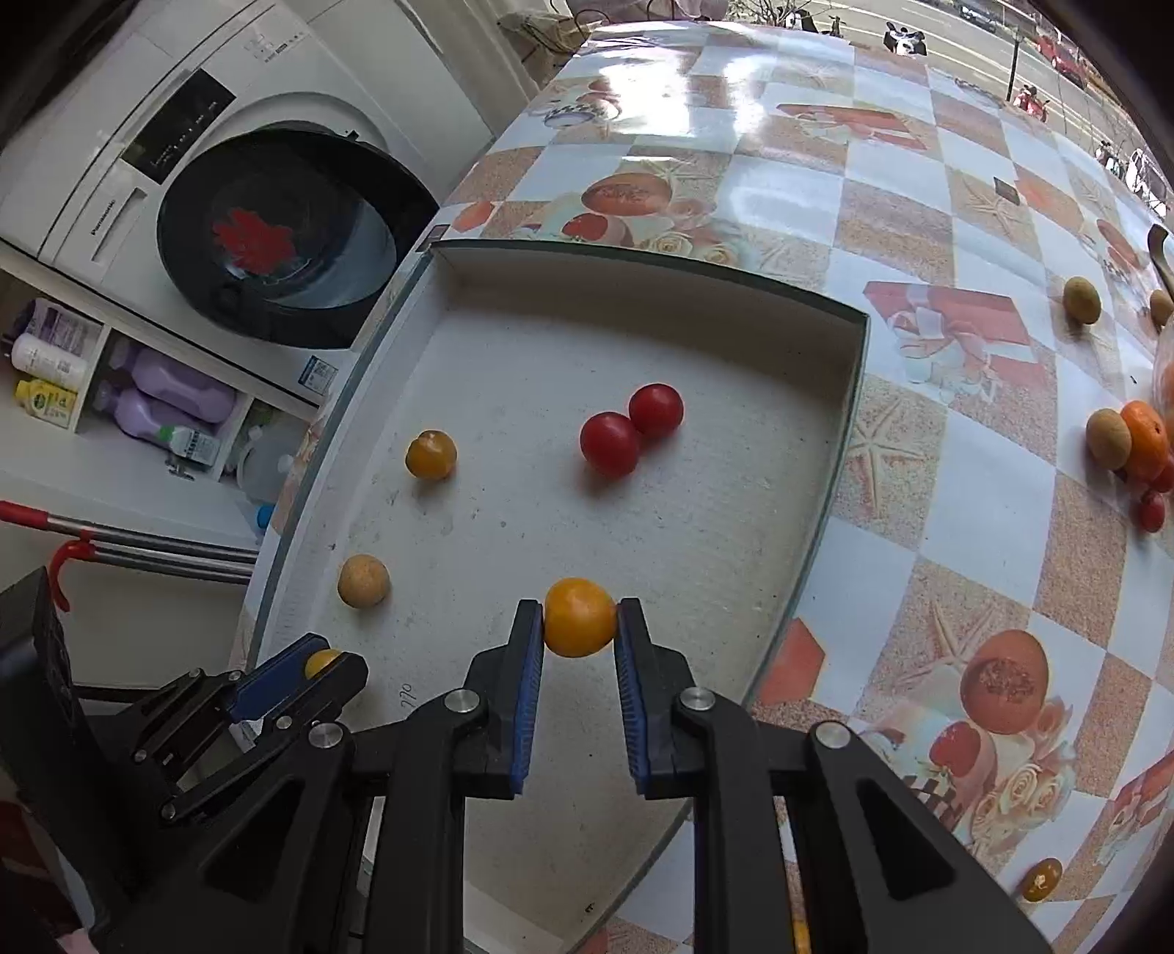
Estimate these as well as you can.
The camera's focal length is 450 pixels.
A gripper closing on the red tomato near column 609, row 442 needs an opening of about 0.021 meters.
The distance between the lens and the orange-yellow tomato near column 580, row 610 is 0.110 meters.
The z-distance from the camera to the red tomato near column 609, row 442 is 0.156 meters.
